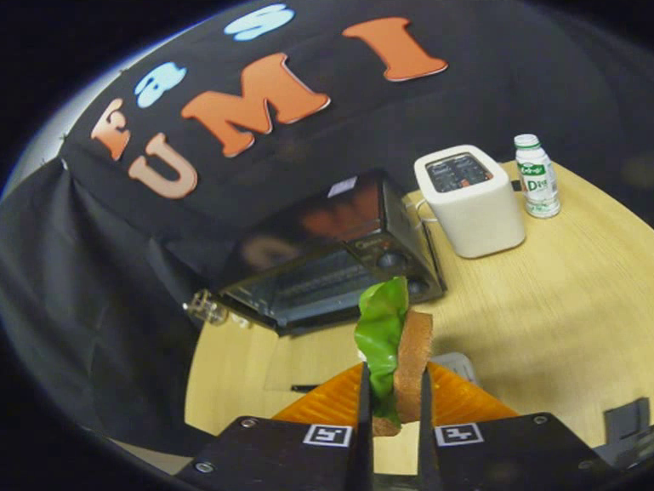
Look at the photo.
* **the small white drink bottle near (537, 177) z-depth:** 33.5 centimetres
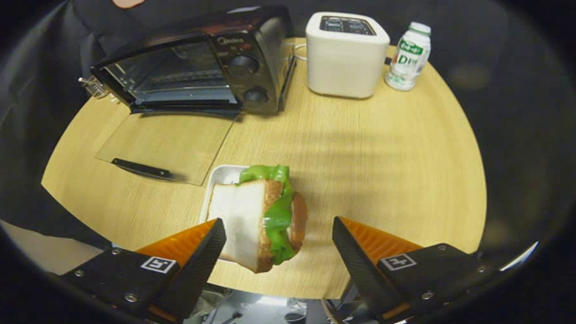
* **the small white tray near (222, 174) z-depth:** 28.2 centimetres
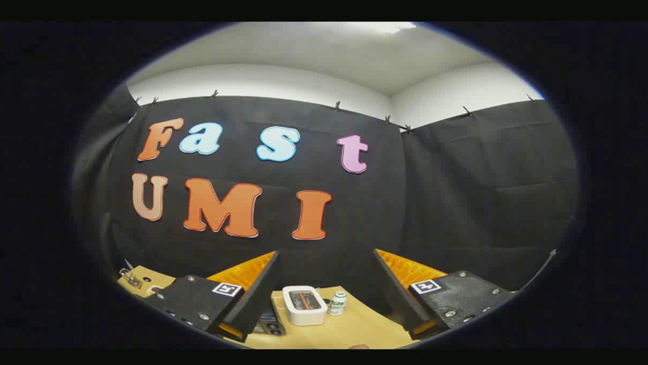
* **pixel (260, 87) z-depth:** 143.2 centimetres
